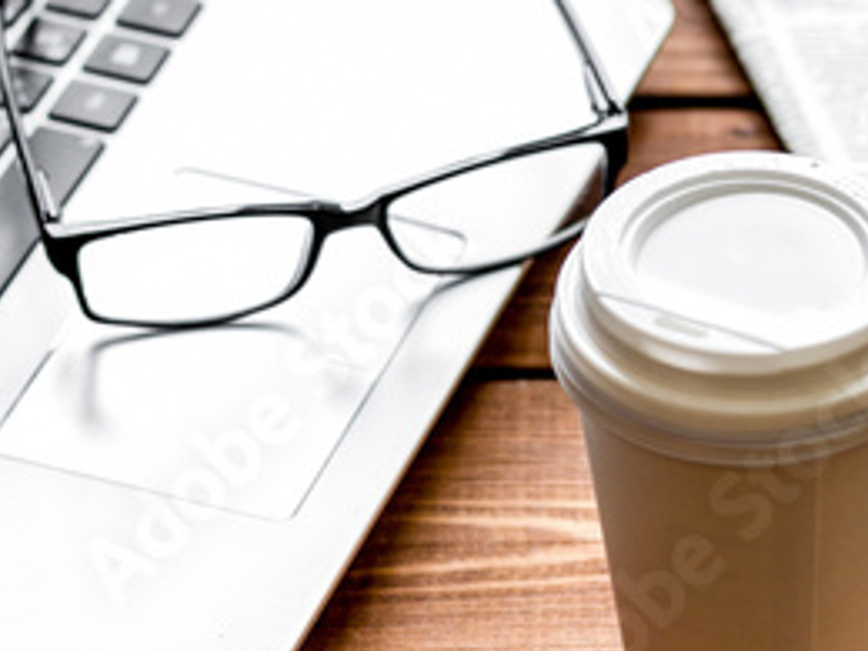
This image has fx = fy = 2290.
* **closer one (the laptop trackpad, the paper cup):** The paper cup
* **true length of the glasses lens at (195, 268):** 5.8 cm
